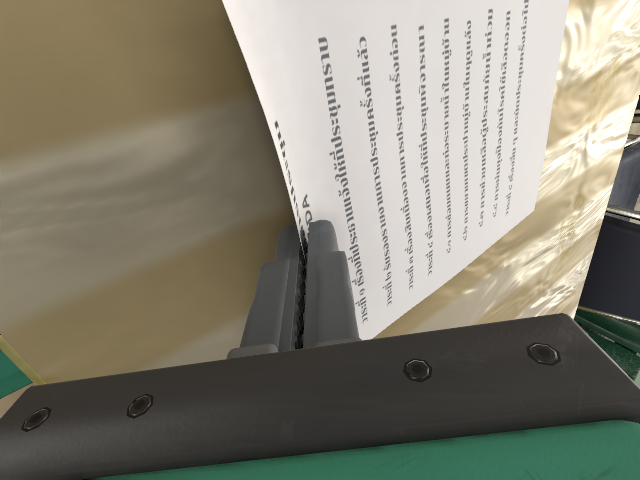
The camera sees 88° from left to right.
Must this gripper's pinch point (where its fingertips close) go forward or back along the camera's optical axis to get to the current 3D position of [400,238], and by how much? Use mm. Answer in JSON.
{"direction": "forward", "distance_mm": 56}

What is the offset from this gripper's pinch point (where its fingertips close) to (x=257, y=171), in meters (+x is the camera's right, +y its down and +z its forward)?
(-0.025, -0.033, 0.006)

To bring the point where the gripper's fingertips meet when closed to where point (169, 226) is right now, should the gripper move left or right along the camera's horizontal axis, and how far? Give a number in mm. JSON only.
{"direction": "left", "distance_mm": 61}

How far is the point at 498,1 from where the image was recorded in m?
0.201

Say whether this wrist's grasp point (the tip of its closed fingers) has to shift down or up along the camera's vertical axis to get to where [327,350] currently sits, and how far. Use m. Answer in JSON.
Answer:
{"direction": "down", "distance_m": 0.021}

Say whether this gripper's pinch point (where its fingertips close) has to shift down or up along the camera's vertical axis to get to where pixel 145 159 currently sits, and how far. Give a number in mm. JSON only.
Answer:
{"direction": "up", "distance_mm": 32}

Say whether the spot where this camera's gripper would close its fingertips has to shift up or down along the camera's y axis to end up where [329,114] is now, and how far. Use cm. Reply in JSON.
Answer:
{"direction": "up", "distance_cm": 5.7}

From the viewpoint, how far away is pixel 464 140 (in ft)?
0.732

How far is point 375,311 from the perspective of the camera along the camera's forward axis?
22.1cm

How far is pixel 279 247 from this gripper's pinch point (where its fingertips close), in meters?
0.024

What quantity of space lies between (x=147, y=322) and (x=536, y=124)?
0.317m

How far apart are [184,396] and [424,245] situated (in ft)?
0.638

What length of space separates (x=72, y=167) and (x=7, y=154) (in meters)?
0.017

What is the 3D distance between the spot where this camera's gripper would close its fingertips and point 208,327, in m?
0.073

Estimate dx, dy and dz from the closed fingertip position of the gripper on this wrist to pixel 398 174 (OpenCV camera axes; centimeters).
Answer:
(5.0, -3.8, 3.9)

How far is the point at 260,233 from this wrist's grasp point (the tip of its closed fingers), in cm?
3.2

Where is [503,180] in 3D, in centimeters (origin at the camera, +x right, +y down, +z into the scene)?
(15.0, -4.9, 27.1)

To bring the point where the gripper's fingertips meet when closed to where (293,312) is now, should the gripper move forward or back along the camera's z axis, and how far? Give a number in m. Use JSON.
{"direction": "back", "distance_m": 0.056}

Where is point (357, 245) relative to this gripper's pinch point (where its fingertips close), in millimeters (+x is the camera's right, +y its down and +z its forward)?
(26, 2, 35)

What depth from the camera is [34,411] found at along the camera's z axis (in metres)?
0.064
